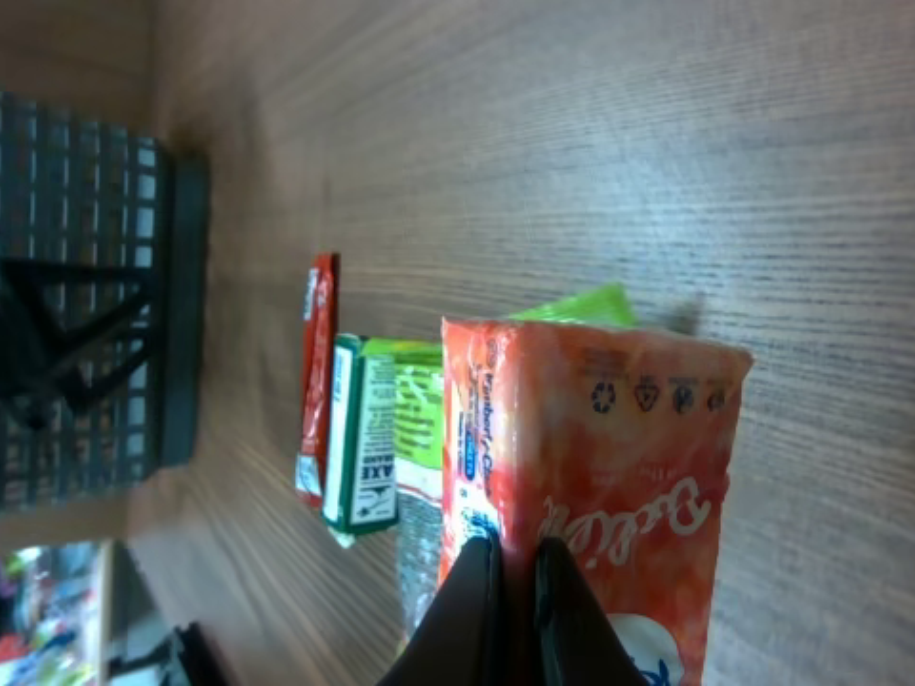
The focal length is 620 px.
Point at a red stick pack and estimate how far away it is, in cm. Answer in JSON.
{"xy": [323, 275], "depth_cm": 38.0}
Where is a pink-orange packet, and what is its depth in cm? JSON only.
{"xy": [589, 410], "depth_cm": 8.9}
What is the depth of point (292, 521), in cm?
42.2
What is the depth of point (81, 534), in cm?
86.1
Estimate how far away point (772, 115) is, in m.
0.169
